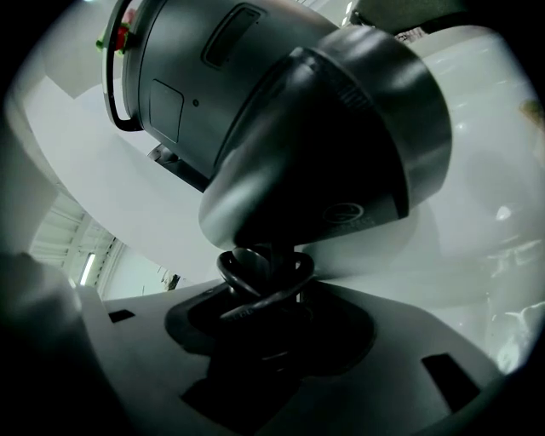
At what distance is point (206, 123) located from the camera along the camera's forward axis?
23.7 centimetres

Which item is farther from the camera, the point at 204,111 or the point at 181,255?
the point at 181,255

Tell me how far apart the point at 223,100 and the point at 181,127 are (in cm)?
14.8

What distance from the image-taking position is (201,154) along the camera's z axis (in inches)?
12.38

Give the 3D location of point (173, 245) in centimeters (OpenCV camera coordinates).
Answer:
(-26.7, 8.0, 29.2)

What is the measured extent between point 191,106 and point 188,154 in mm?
150

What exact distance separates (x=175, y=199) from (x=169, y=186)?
4.5 centimetres

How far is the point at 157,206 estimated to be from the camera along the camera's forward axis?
286 millimetres

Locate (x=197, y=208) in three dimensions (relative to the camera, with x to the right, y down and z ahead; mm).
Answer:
(-226, -24, 354)

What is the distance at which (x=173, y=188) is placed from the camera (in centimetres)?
32.3

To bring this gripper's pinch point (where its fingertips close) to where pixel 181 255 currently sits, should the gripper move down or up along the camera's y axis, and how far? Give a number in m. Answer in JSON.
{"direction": "down", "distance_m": 0.055}

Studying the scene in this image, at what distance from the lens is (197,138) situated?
273 mm

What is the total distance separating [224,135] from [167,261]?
34.7cm

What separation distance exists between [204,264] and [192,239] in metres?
0.078

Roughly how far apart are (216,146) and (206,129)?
0.048 m

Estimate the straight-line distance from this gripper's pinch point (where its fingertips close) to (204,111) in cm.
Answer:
33.0

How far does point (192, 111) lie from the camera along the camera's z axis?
216mm

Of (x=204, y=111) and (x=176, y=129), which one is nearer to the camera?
(x=204, y=111)

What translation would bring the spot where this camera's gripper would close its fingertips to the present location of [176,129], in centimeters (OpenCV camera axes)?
(-24.9, -28.3, 15.2)

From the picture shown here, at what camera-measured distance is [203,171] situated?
1.215ft

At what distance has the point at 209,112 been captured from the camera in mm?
216

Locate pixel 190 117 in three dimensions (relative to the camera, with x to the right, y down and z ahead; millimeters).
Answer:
(-193, -230, 228)

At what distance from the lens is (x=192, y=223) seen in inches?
13.20
